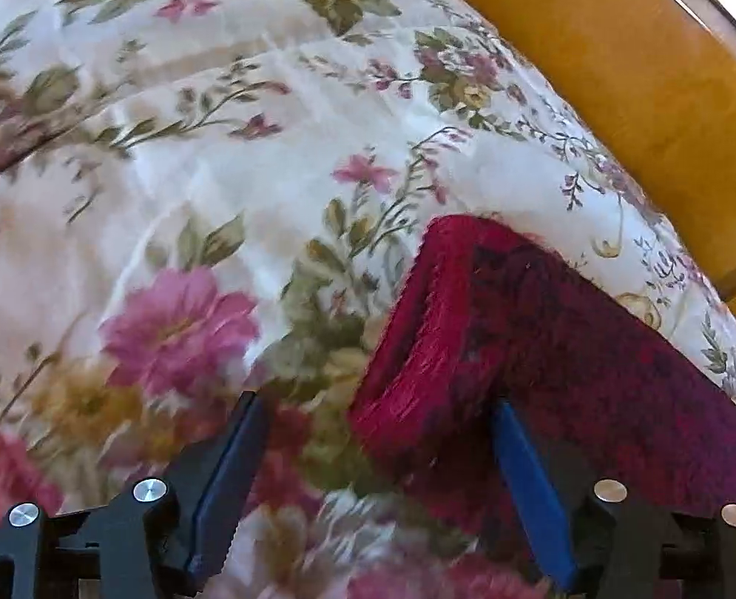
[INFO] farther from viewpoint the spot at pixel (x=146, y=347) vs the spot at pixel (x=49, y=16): spot at pixel (x=49, y=16)
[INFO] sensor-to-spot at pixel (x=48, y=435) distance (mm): 84
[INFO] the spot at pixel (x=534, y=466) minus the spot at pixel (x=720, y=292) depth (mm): -254
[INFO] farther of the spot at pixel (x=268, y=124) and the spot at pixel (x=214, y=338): spot at pixel (x=268, y=124)
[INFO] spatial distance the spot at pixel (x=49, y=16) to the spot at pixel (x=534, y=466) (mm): 239
